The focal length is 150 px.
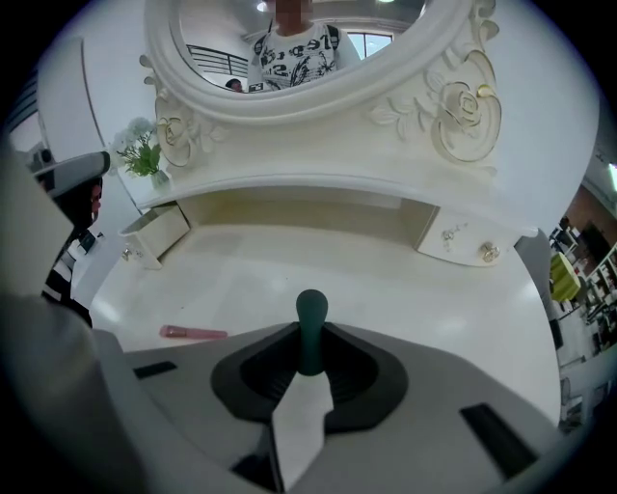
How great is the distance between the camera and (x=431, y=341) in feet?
0.329

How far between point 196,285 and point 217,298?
47mm

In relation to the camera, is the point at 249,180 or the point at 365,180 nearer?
the point at 365,180

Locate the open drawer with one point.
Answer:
[154,234]

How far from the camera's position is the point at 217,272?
0.574ft

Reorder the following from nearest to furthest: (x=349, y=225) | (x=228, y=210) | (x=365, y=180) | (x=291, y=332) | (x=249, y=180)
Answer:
(x=291, y=332) < (x=365, y=180) < (x=249, y=180) < (x=349, y=225) < (x=228, y=210)

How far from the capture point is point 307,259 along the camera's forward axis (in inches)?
7.07

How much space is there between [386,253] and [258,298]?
0.535ft

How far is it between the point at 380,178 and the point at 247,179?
0.456 ft

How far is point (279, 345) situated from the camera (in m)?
0.075

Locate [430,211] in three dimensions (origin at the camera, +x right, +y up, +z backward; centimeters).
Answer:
(13.3, 4.2, -13.2)

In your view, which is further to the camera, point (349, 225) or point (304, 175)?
point (349, 225)

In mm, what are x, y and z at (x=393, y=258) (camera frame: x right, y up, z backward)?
(106, -11, -170)

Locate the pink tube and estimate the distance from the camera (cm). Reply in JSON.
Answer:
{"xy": [193, 332], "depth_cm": 11.5}

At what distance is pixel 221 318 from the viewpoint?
133 millimetres

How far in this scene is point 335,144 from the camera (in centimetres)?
19.0

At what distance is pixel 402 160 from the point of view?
175 millimetres

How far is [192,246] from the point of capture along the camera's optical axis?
8.57 inches

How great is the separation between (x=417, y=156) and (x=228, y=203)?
383 mm
